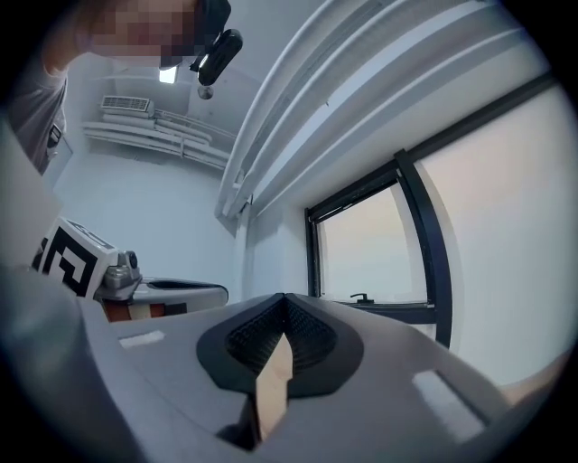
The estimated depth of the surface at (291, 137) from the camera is 0.758 m.
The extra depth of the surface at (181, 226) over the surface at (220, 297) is 1.368 m.
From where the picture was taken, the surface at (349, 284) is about 0.842 m away.
